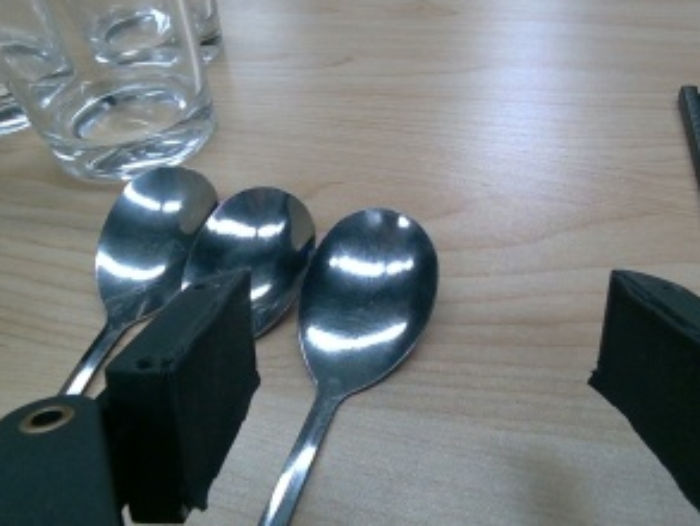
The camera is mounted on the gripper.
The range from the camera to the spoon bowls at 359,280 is thirteen centimetres.
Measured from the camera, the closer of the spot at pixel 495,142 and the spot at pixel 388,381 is the spot at pixel 388,381.
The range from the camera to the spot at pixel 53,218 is nineteen centimetres.
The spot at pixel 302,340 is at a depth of thirteen centimetres.
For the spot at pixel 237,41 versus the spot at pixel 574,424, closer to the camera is the spot at pixel 574,424.
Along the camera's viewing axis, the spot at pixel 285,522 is eleven centimetres out.
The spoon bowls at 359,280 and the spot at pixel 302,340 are two centimetres apart.
